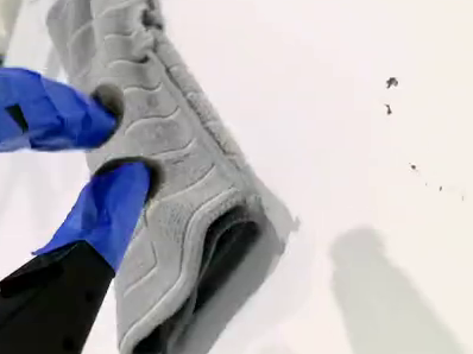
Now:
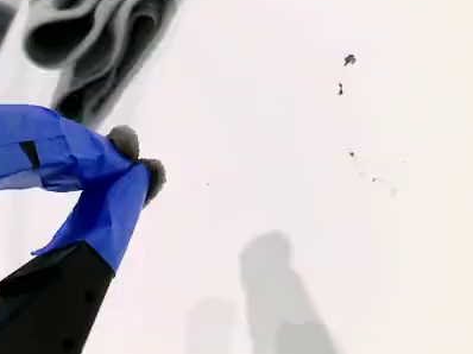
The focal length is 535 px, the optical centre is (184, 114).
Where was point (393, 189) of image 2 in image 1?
[459, 195]
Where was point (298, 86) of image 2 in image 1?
[344, 109]
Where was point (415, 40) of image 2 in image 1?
[454, 61]
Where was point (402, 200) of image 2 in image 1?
[470, 203]
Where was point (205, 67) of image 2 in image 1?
[238, 97]
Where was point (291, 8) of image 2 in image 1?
[322, 38]
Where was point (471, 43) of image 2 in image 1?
out of view
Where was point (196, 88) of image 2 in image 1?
[233, 118]
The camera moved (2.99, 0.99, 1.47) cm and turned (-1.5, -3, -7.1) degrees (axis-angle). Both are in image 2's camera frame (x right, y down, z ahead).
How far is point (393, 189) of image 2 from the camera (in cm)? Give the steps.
In image 1: (459, 195)
Lens distortion: small
Without the rotation = (459, 195) rotated by (1.5, 3, 7.1) degrees = (482, 219)
Parallax in x = 482 - 393 = 89 px
Pixels from centre = 482 - 184 = 298 px
Depth = (focal length * move right - pixels from centre * move ahead) / parallax = (535 * 2.99 - 298 * 1.47) / 89 = (1599.65 - 438.06) / 89 = 1161.59 / 89 = 13.1 cm
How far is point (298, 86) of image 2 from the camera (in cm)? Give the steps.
In image 1: (344, 109)
Lens distortion: small
Without the rotation = (344, 109) rotated by (1.5, 3, 7.1) degrees = (375, 117)
Parallax in x = 375 - 298 = 77 px
Pixels from centre = 375 - 184 = 191 px
Depth = (focal length * move right - pixels from centre * move ahead) / parallax = (535 * 2.99 - 191 * 1.47) / 77 = (1599.65 - 280.77) / 77 = 1318.88 / 77 = 17.1 cm
